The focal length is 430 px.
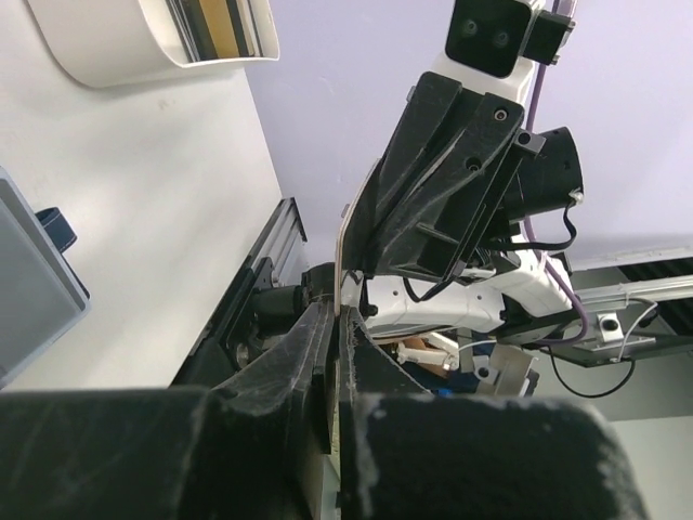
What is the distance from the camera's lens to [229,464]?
4.2 cm

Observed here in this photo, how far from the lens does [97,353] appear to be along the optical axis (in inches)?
11.23

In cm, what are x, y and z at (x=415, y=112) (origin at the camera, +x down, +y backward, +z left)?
(-7.9, -22.0, -3.3)

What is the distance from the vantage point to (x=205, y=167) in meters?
0.477

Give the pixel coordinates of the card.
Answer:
(337, 273)

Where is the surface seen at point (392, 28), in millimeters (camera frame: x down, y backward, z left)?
(-356, -636, -62)

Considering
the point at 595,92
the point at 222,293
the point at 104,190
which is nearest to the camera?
the point at 104,190

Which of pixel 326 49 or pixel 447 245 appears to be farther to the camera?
pixel 326 49

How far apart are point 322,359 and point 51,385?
0.229 meters

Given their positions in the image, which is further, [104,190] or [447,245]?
[104,190]

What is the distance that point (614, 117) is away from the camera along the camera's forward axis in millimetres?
734

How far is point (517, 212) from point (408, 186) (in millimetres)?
130

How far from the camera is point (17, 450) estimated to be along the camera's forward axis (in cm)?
3.1

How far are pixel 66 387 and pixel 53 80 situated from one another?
20.1 centimetres

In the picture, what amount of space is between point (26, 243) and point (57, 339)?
0.185 ft

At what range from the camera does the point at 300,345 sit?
0.101m

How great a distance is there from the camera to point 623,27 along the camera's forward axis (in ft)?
2.124

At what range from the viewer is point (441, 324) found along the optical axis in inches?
21.34
